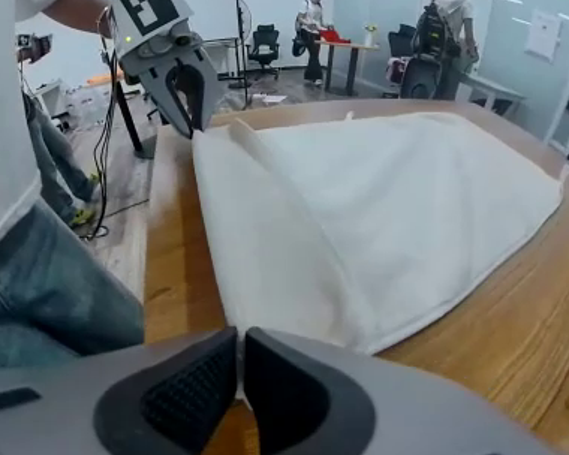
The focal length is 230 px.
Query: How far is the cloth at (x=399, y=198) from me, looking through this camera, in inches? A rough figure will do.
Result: roughly 8 inches
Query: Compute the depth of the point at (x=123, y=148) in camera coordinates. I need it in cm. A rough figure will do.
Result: roughly 194 centimeters
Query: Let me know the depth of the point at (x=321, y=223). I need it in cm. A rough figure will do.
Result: roughly 18 centimeters
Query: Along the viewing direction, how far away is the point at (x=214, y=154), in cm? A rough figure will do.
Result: roughly 22 centimeters
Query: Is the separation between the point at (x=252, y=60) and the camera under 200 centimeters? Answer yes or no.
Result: no
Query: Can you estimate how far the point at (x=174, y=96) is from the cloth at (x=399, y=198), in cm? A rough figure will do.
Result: roughly 28 centimeters
